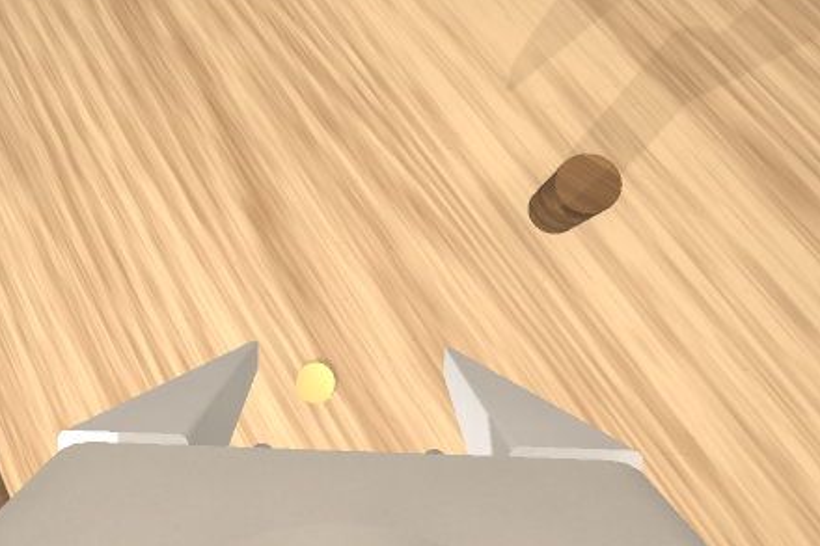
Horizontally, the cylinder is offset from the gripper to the right.
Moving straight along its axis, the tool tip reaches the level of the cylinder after 4.4 cm.
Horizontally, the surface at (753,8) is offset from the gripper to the right.
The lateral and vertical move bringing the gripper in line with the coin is 2.0 cm left and 5.2 cm down.
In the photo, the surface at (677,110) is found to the right of the gripper.
